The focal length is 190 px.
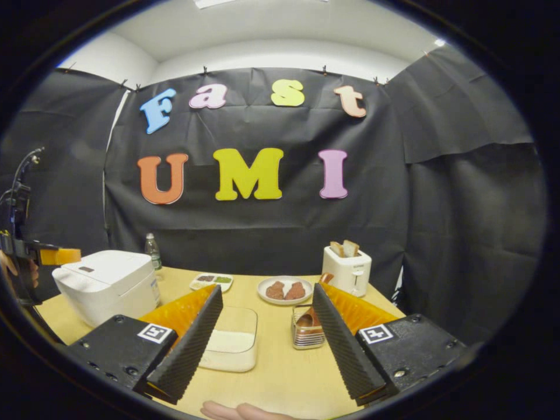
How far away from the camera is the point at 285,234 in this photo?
98.1 cm

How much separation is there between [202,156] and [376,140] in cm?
102.5

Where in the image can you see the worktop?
[275, 380]

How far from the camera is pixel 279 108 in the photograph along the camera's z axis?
3.104 ft

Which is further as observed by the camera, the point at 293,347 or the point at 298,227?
the point at 298,227

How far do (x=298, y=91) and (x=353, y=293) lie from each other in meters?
1.24

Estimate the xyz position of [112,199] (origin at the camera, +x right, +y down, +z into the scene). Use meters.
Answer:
(-0.933, -0.073, 0.738)

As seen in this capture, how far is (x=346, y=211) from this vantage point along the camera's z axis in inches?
39.07

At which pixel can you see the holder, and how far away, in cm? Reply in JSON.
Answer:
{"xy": [305, 333], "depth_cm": 31.0}

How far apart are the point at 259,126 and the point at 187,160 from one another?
442mm

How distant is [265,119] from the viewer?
93.8 cm

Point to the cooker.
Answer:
(109, 285)

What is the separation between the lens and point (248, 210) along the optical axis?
96.5cm

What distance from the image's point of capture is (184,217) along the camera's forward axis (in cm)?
90.0

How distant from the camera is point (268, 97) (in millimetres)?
939

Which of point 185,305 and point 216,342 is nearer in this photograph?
point 185,305

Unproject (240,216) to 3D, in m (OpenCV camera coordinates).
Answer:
(-0.204, 0.036, 0.961)

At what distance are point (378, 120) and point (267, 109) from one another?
2.376 ft

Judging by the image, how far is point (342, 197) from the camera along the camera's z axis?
994mm

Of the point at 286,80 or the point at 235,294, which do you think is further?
the point at 286,80
